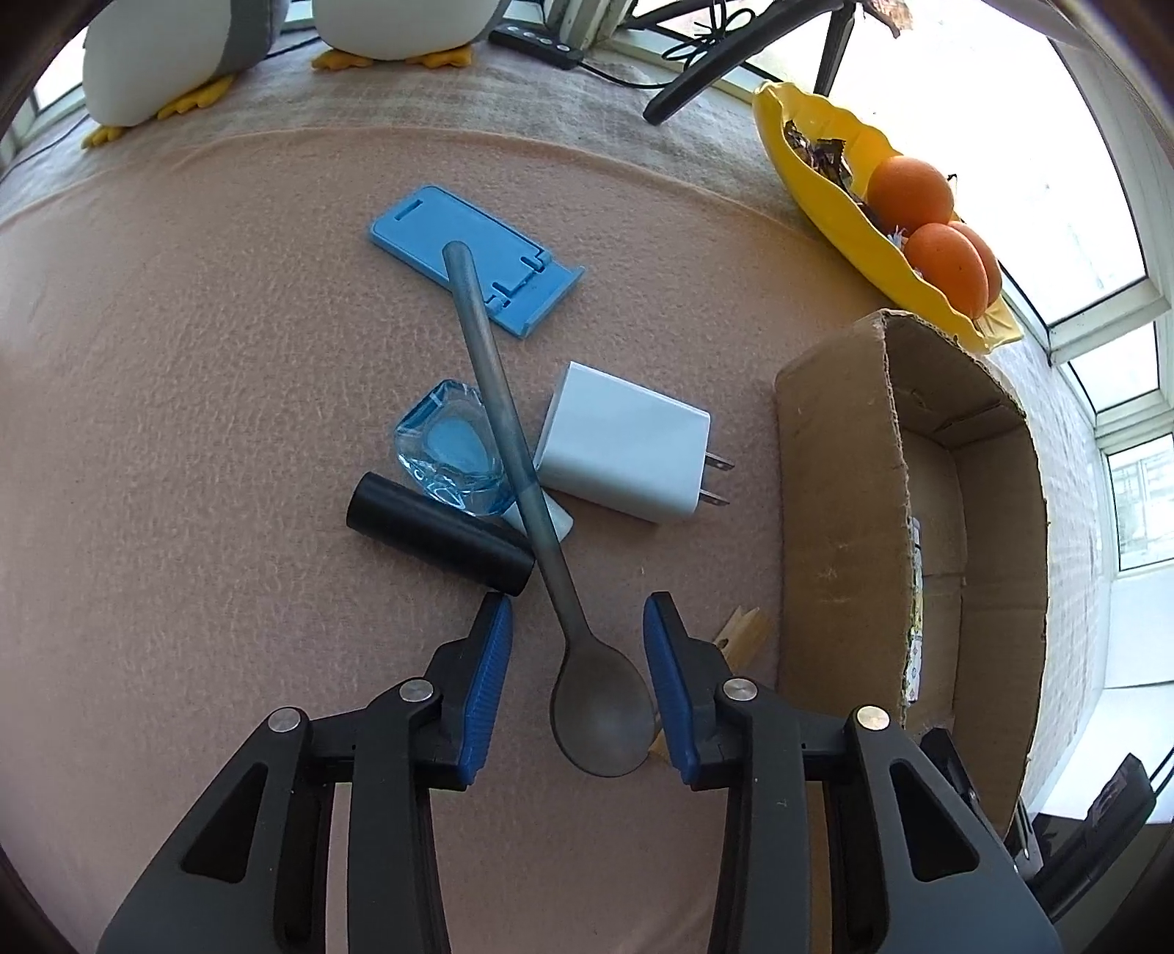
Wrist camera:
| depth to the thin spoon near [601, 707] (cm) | 12 |
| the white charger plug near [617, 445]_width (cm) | 5 |
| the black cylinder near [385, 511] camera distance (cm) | 11 |
